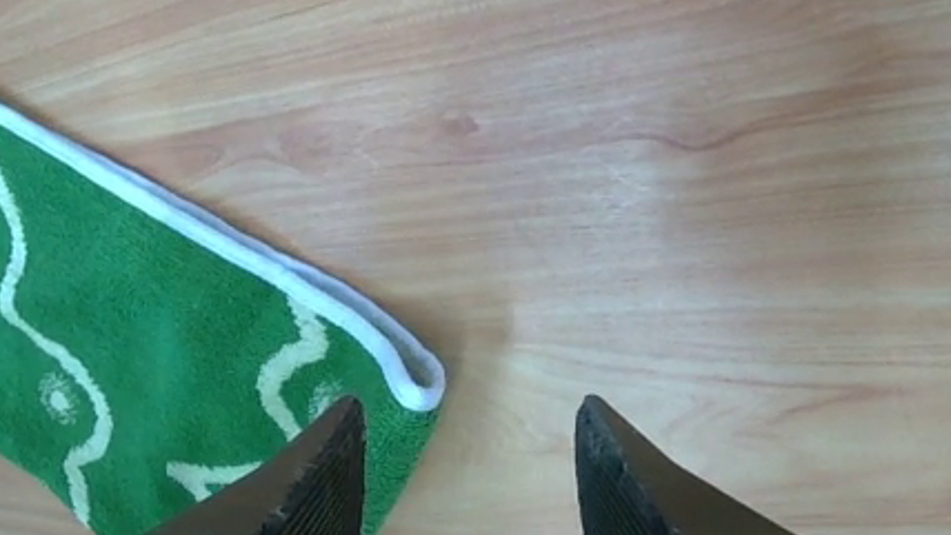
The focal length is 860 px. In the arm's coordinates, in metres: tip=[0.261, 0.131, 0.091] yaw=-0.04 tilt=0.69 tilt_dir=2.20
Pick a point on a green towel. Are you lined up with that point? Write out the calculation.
Green towel: at (58, 307)
Going straight down, the gripper lands at: (615, 292)
Gap right in the image: about -0.196 m
Gap up in the image: about -0.032 m
Image right, in the arm's axes = (cos(yaw), sin(yaw)) = (cos(-0.04), sin(-0.04)) = (0.999, -0.040)
Image up, in the arm's axes = (-sin(yaw), cos(yaw)) = (0.040, 0.999)
Move = gap right * image right + gap up * image up = -0.196 * (0.999, -0.040) + (-0.032) * (0.040, 0.999) = (-0.197, -0.024) m
Goal = tip + move = (0.261, 0.131) + (-0.197, -0.024) = (0.064, 0.107) m
Length of the move = sqrt((-0.197)^2 + (-0.024)^2) = 0.198 m
Lined up (within 0.02 m)? 0.198 >= 0.02, so no
